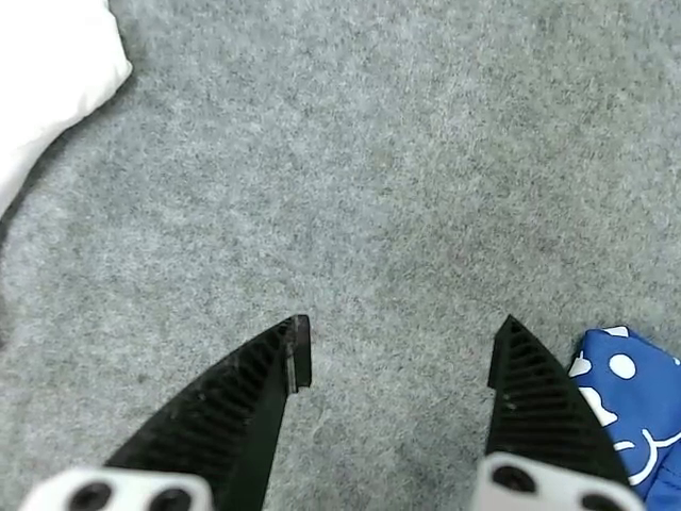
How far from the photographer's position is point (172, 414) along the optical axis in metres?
0.093

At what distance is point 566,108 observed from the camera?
8.52 inches

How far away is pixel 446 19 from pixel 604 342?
0.152m

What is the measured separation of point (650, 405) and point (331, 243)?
0.148 m

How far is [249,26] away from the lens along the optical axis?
0.635 ft

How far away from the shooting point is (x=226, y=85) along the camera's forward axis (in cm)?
19.3

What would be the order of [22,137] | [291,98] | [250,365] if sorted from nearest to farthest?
[250,365]
[22,137]
[291,98]

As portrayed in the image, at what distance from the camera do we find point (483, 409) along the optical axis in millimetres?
219

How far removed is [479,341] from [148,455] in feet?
0.545

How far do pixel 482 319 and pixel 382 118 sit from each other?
0.323ft

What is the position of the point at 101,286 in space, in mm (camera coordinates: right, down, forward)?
(-88, 14, 190)

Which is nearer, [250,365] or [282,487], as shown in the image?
[250,365]

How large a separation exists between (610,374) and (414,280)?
3.48 inches

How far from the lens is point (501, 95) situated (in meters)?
0.211

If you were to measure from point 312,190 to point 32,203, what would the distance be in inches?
4.22

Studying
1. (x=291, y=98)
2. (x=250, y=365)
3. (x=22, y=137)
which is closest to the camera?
(x=250, y=365)

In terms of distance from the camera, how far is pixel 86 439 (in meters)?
0.193

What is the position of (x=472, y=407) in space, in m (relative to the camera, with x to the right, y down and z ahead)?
(0.065, 0.070, 0.218)

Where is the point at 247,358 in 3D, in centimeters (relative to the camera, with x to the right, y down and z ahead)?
(-1.9, 2.5, 11.2)

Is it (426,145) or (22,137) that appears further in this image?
(426,145)

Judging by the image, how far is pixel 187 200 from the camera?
0.194 metres

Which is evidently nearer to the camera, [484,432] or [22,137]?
[22,137]

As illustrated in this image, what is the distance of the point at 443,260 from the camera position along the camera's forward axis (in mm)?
212
